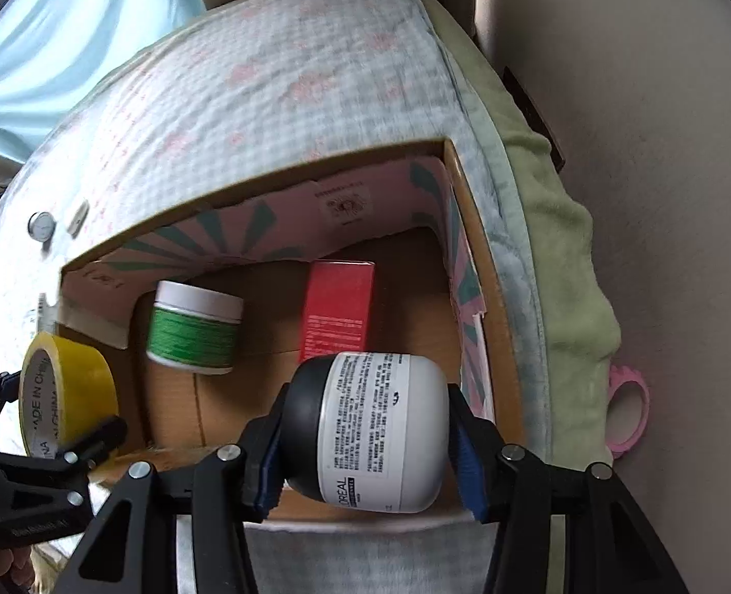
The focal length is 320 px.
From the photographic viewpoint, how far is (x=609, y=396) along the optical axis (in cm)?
25.4

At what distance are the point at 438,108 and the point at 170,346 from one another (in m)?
0.288

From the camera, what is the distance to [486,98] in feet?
0.812

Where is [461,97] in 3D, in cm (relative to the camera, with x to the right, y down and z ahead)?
(8.9, -18.8, 24.2)

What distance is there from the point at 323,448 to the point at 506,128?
293mm

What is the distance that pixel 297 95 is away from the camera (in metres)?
0.272

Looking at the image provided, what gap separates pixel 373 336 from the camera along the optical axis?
0.640 feet

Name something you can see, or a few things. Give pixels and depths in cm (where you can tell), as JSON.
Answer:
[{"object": "green jar", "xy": [192, 327], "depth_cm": 18.1}, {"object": "pink ring", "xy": [626, 413]}, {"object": "wall", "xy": [675, 166]}, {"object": "black lid", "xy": [303, 432], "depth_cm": 8.3}, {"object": "red carton", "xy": [337, 305], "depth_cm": 18.4}]

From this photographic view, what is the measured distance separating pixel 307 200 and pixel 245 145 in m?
0.169

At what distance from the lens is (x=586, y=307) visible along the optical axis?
0.211 metres

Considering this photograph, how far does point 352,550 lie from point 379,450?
0.190 metres

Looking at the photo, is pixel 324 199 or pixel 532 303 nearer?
pixel 324 199

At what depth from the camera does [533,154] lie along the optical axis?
24.4cm

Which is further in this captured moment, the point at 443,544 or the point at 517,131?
the point at 517,131

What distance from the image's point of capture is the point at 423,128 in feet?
0.788

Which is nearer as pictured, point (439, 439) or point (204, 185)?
point (439, 439)

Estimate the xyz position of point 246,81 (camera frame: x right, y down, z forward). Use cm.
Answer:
(-14.1, -25.7, 29.0)

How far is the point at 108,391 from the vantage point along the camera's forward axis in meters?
0.126
